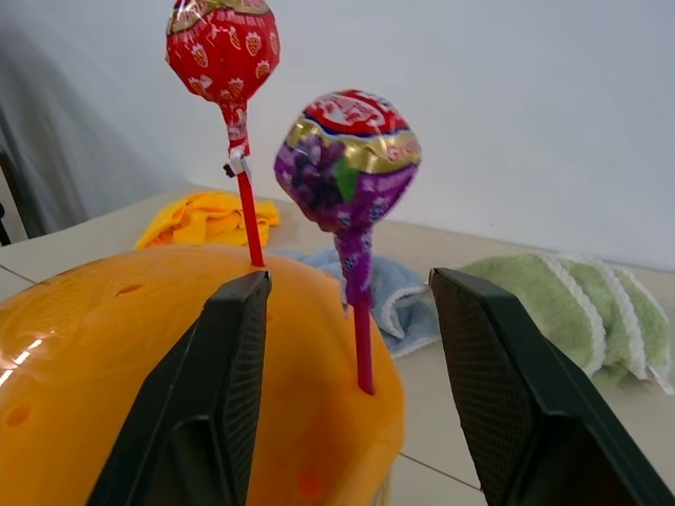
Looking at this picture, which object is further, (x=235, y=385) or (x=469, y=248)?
(x=469, y=248)

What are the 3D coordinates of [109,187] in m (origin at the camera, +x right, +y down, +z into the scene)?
(-0.524, -0.154, 0.972)

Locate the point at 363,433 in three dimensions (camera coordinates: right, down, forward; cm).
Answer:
(0.9, 5.1, 11.5)

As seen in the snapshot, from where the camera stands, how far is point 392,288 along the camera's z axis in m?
0.377

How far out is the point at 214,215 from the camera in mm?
545

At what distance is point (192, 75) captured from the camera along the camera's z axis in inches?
4.51

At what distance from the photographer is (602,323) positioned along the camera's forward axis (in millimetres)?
319

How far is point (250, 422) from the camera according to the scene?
75mm

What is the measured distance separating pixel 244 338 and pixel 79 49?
994 mm

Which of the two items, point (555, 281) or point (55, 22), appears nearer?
point (555, 281)

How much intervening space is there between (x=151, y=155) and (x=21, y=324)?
82.5cm

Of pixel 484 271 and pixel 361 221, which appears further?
pixel 484 271

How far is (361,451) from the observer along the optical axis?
112mm

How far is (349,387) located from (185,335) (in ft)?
0.209

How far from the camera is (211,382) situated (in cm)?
6.2

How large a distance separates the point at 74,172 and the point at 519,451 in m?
1.179

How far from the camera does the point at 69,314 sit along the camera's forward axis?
12.2cm

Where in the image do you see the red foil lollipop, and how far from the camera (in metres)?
[222,47], 0.111 metres
